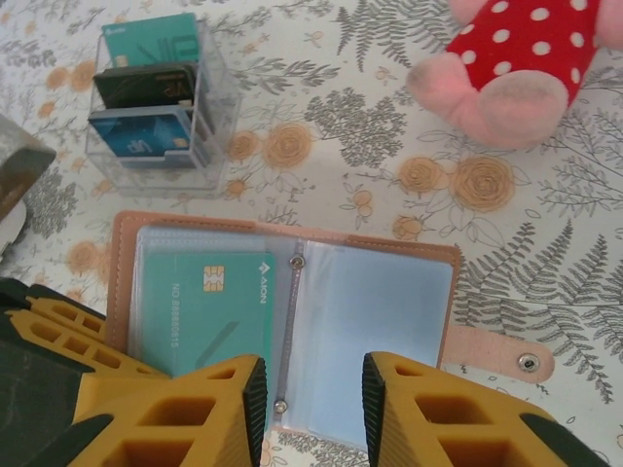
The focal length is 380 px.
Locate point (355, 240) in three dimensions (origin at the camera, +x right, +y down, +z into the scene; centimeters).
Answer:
(1.9, 0.4, 16.9)

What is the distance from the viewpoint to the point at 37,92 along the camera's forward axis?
1.385 feet

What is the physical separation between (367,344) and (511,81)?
146mm

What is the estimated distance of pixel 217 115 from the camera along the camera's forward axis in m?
0.299

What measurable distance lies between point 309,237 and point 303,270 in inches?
0.59

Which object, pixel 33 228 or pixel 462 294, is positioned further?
pixel 33 228

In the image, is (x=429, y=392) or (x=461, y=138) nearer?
(x=429, y=392)

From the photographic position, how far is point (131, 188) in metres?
0.342

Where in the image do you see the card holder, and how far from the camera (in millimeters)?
[375,302], 165 millimeters

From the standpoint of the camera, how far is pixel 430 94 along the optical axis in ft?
0.744

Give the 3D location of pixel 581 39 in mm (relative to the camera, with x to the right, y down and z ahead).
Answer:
(142, -102, 200)

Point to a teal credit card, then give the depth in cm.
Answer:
(204, 302), 15.9 cm

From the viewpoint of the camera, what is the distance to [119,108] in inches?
12.27

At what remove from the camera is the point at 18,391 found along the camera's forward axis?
0.400 feet

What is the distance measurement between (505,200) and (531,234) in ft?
0.087

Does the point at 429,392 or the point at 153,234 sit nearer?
the point at 429,392

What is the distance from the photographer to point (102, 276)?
0.326 metres

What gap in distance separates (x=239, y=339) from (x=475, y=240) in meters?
0.163

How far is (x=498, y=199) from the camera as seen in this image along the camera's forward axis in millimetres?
247
